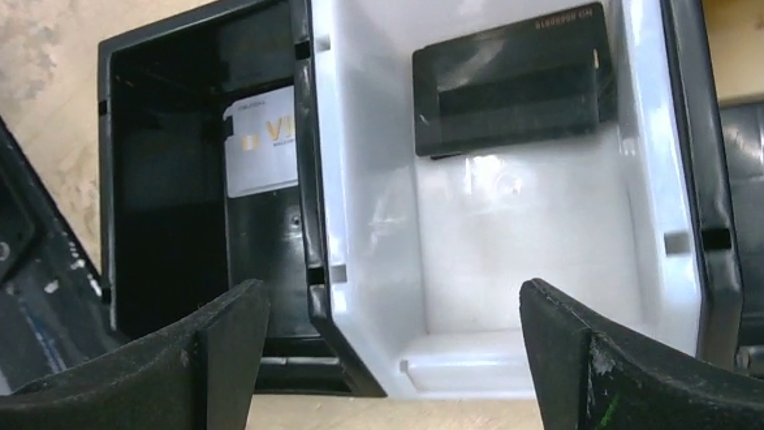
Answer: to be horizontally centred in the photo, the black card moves left.
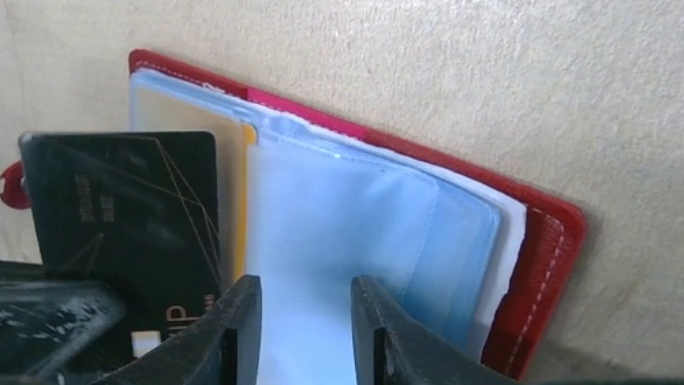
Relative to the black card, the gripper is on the right.
